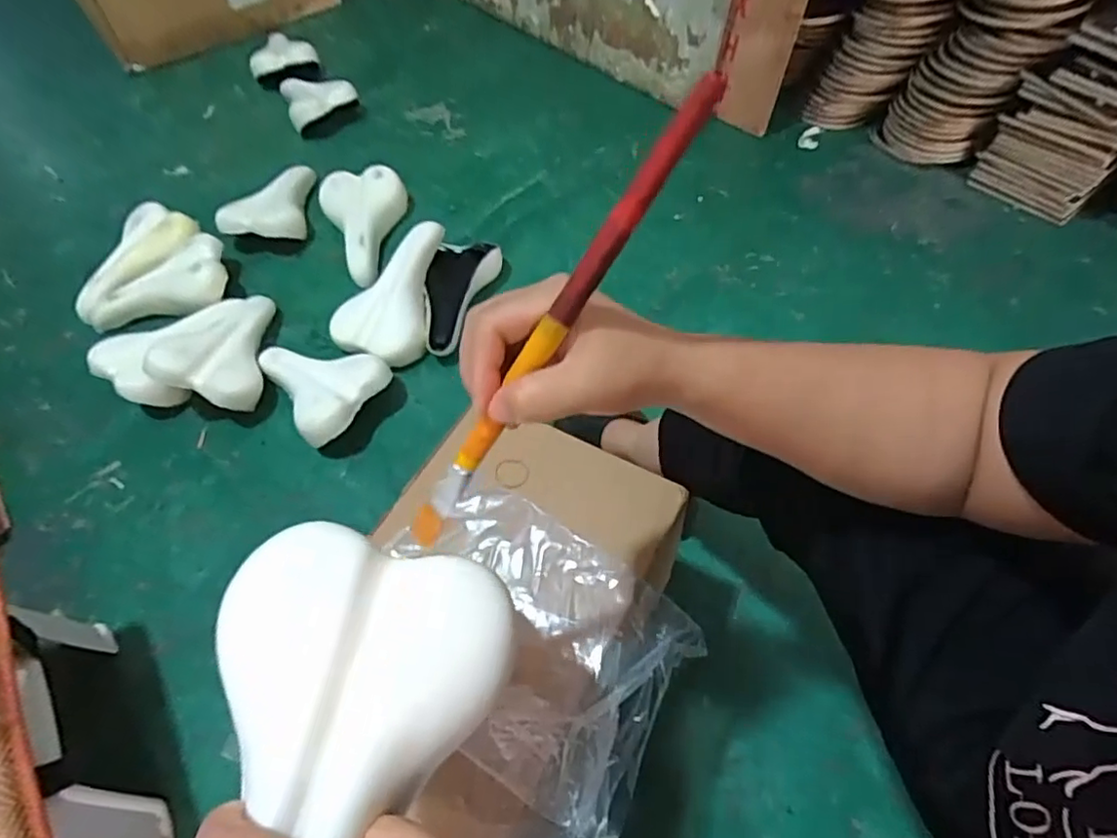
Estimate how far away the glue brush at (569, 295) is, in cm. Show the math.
Opposite edges: (717, 73), (414, 542)
Physical size parallel to the image plane ≈ 27.4 cm
Size in the image = √((717 − 414)² + (542 − 73)²) = 558 px
Focal length ≈ 610 px
Distance from the camera = focal length × physical size / size in the image = 610 × 27.4 / 558 = 30.0 cm
